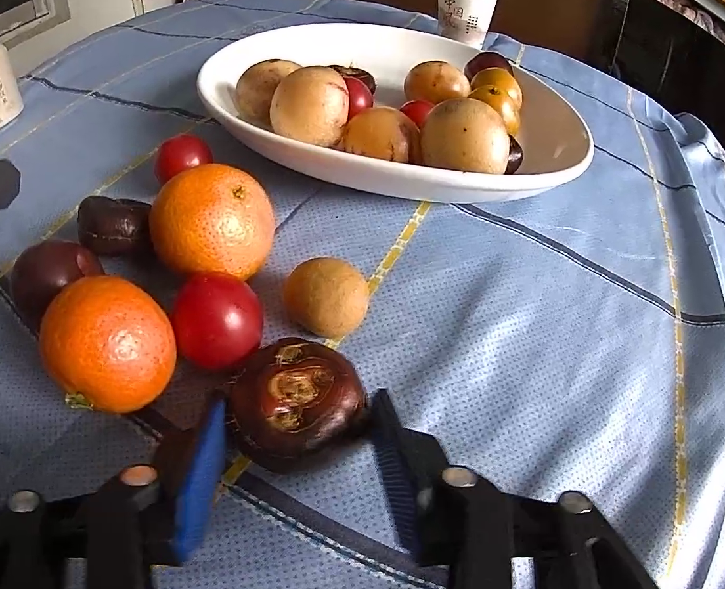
### Check whether the point at (428, 580) lies at a greater depth than the point at (580, 303). (yes/no)
no

### From the camera, how far is the point at (197, 520), in metres? Reply in plain English.
0.070 metres from the camera.

### how far the white paper cup at (467, 12) from the glossy red tomato-like fruit at (217, 320)
Report lengths in metres. Reply in plain English.
About 0.435 metres.

### In the actual world, the blue checked worktop at (529, 310) is how far from the point at (319, 56), in metres? Reply in plain English.
It comes to 0.265 metres.

### I'm trying to figure out how much farther back the blue checked worktop at (529, 310) is than the glossy red tomato-like fruit at (217, 320). Any idea, in metres? Reply in plain English.
The blue checked worktop at (529, 310) sits 0.052 metres further back.

### What margin of depth does the white paper cup at (467, 12) have over the round orange citrus at (109, 345), in metres? Reply in plain English.
About 0.266 metres further away.

